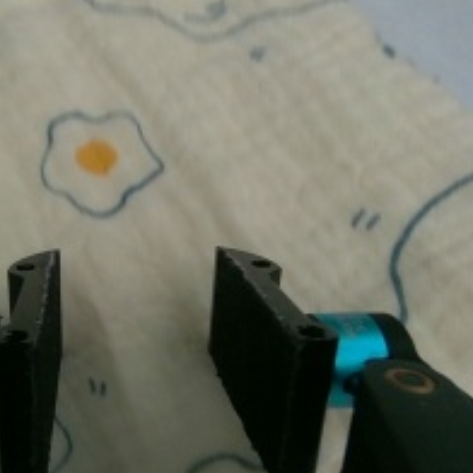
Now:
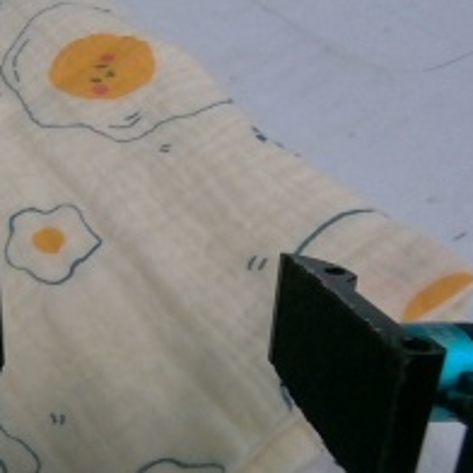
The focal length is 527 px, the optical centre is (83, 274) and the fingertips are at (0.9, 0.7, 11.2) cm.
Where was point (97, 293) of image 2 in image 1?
[154, 234]
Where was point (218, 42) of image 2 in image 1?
out of view
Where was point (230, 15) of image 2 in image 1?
out of view
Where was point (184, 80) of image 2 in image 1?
out of view
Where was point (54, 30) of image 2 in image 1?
out of view
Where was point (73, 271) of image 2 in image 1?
[125, 202]
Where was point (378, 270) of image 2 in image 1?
out of view
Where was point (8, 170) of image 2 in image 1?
[50, 61]
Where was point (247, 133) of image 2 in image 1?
[370, 44]
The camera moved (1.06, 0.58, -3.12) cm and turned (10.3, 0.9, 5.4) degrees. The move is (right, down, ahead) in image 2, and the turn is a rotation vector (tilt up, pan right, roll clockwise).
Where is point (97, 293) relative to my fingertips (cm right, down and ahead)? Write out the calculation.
Match in image 1: (154, 234)
Lens distortion: small
Corrected for the turn = (154, 234) rotated by (-10.3, -0.9, -5.4) degrees = (146, 323)
Shift in x = 146 − 97 = 49 px
Pixels from centre = 146 − 83 = 63 px
Depth = (focal length × move right − pixels from centre × move ahead) / shift = (527 × 1.06 − 63 × (-3.12)) / 49 = (558.62 − (-196.56)) / 49 = 755.18 / 49 = 15.4 cm
Right of the camera = (x − centre x) × depth / focal length = (97 − 83) × 15.4 / 527 = 0.4 cm
Down from the camera = (y − centre y) × depth / focal length = (293 − 274) × 15.4 / 527 = 0.6 cm
Offset = (right, down, depth) − fingertips = (0.4, 0.6, 15.4) − (0.9, 0.7, 11.2) = (-0.5, -0.1, 4.2) cm
Between the fingers? no
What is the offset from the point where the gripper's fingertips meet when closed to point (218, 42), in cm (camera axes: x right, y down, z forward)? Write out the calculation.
Match in image 1: out of view, so can't triangulate
Estimated depth ≈ 21.5 cm
Right of the camera = (x − centre x) × depth / focal length = (218 − 83) × 21.5 / 527 = 5.5 cm
Down from the camera = (y − centre y) × depth / focal length = (42 − 274) × 21.5 / 527 = -9.5 cm
Offset = (right, down, depth) − fingertips = (5.5, -9.5, 21.5) − (0.9, 0.7, 11.2) = (4.6, -10.2, 10.3) cm
Between the fingers? no
